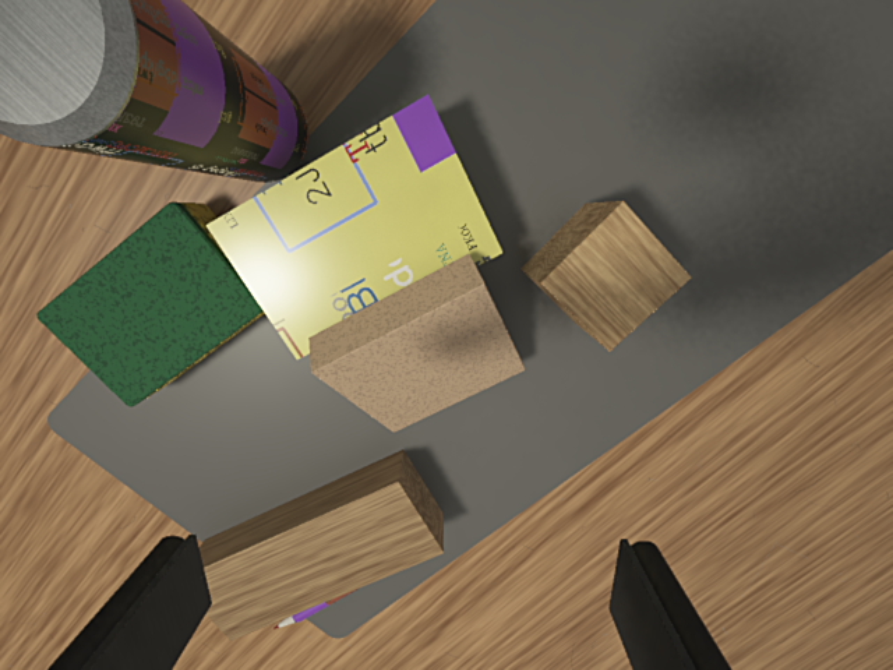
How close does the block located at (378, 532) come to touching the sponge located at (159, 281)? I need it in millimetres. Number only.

112

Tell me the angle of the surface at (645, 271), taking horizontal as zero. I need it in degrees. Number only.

0

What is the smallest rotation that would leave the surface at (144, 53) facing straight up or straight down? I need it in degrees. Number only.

89

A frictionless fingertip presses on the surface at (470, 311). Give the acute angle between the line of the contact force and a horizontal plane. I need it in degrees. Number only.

55

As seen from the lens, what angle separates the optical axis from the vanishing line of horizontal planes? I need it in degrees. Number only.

73

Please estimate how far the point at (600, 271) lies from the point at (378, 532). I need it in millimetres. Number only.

204

